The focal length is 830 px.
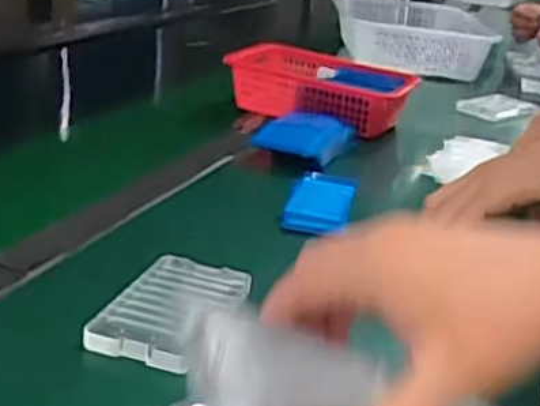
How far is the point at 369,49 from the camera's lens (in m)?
1.42

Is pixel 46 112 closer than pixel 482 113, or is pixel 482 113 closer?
pixel 482 113

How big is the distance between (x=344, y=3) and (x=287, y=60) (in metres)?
0.56

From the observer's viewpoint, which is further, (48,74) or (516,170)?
(48,74)

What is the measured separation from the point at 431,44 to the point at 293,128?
22.59 inches

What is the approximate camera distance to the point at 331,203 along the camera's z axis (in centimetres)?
73.7

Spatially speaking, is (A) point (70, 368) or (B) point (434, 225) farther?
(A) point (70, 368)

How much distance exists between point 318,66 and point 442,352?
2.752ft

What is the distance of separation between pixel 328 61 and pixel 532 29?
712 millimetres

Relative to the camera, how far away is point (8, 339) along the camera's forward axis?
1.659 ft

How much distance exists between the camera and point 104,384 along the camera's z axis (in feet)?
1.55

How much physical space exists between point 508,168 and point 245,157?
0.34 metres

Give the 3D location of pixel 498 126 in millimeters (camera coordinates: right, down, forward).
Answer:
(324, -109, 1168)

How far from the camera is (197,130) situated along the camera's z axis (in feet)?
3.10

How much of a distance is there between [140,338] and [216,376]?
203 millimetres

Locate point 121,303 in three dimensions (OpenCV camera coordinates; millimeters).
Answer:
(-92, 62, 526)

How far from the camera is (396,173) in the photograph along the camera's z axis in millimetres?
924

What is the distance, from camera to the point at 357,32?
1.36 meters

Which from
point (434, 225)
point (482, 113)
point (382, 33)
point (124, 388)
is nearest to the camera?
point (434, 225)

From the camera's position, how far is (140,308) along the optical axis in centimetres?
52.6

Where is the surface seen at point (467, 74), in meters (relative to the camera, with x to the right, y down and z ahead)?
(0.363, -0.237, 1.519)

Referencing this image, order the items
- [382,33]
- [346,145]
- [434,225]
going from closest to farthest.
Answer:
[434,225], [346,145], [382,33]

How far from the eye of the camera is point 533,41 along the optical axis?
1.61 meters
